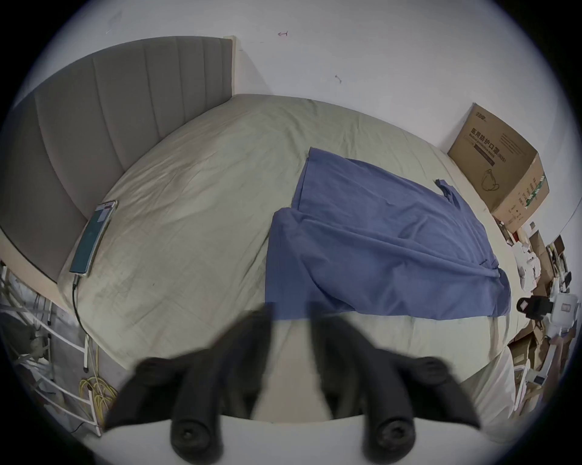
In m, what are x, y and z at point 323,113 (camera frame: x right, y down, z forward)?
(0.141, -0.520, 0.620)

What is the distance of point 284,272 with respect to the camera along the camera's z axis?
19.3 centimetres

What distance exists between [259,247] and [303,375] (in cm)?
16.1

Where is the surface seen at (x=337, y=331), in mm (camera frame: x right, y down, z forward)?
(22, 46, 72)

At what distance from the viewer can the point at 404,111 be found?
28.31 inches

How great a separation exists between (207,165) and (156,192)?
117mm

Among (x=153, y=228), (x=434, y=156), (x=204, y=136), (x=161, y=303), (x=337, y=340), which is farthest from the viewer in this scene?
(x=434, y=156)

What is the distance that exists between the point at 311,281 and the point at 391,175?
347 millimetres

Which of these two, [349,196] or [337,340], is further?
[349,196]

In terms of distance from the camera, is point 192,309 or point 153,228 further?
point 153,228

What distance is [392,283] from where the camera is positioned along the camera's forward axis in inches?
7.42

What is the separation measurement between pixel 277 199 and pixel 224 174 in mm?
121

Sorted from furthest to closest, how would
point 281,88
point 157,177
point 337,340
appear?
point 281,88
point 157,177
point 337,340

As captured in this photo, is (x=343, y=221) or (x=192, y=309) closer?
(x=192, y=309)

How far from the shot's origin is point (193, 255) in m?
0.199

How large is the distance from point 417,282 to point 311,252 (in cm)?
18.1

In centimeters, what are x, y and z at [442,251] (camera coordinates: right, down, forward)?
(30.8, 3.7, 26.3)

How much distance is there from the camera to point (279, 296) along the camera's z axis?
18.1 centimetres

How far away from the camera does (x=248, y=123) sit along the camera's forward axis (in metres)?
0.457

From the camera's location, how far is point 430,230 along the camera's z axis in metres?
0.291

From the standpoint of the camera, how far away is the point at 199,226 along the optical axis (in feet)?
0.743

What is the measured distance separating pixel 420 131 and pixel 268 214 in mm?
1206

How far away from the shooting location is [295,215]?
0.820ft
